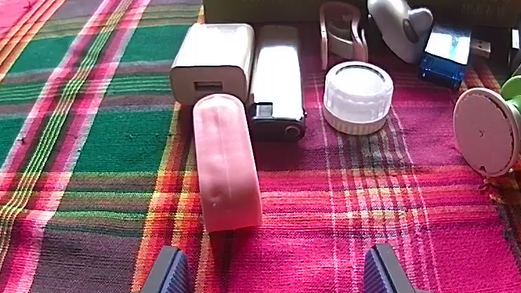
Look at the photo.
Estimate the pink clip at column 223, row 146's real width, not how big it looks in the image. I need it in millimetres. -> 17 millimetres.
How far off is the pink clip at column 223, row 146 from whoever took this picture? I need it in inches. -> 5 inches.
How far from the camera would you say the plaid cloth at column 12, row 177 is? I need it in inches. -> 6 inches.
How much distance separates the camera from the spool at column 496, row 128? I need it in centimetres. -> 14 centimetres.
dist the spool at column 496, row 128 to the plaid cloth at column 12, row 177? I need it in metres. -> 0.19 metres.
